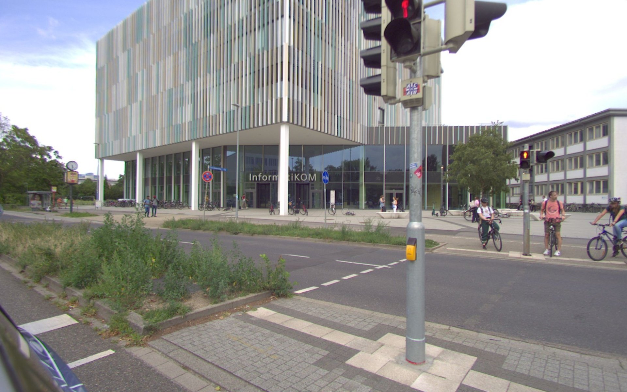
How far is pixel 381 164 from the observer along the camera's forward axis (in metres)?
40.0

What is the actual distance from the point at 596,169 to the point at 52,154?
268ft

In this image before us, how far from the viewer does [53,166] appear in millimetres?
58819

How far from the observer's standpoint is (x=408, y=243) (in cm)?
1114

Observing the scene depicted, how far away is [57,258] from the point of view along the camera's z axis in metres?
5.86

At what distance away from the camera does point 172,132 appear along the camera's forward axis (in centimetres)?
4011

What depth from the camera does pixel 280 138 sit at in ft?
120

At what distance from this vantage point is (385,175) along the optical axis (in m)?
39.9

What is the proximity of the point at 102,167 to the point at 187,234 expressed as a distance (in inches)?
2002

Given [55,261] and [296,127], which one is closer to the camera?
[55,261]

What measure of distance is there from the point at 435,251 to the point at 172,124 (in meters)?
37.8

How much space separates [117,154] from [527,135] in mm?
64337

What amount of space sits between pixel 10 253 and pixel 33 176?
257 ft

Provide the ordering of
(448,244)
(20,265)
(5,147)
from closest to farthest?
(20,265), (448,244), (5,147)

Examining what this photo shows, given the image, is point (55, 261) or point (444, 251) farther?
point (444, 251)

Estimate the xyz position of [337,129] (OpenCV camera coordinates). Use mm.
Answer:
(3097, -6831, 35222)

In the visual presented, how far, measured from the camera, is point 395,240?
37.3 ft

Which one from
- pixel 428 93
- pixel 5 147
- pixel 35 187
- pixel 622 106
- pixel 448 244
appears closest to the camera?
pixel 428 93

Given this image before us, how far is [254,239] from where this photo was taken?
43.8ft

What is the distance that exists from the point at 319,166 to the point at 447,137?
1578 centimetres

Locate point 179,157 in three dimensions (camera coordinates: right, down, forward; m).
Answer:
(-20.86, -5.80, 52.45)

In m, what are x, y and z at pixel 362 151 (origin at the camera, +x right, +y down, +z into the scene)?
(6.62, -5.16, 39.83)
